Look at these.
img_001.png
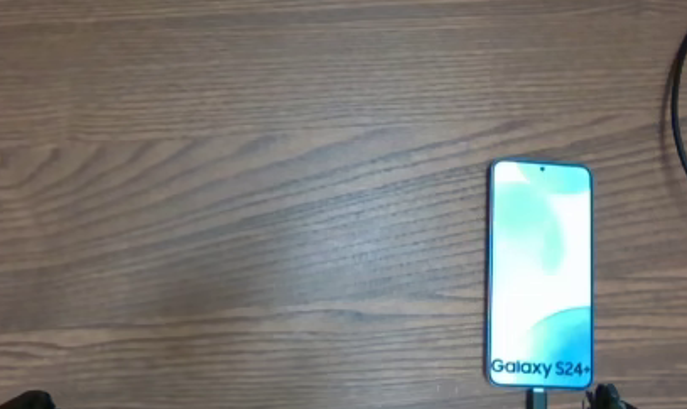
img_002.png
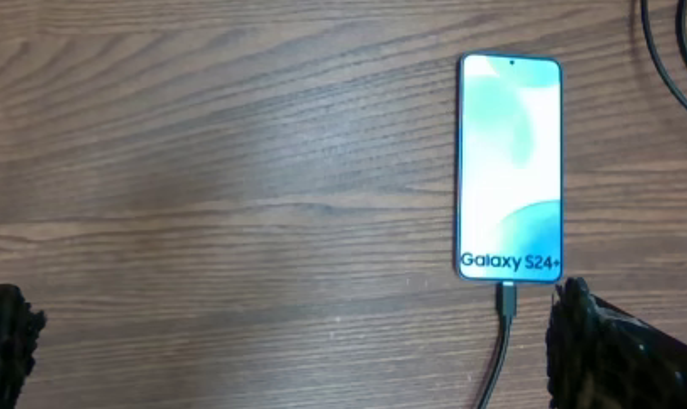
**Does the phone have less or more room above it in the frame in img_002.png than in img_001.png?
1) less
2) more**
1

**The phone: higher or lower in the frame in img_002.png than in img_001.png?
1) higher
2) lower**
1

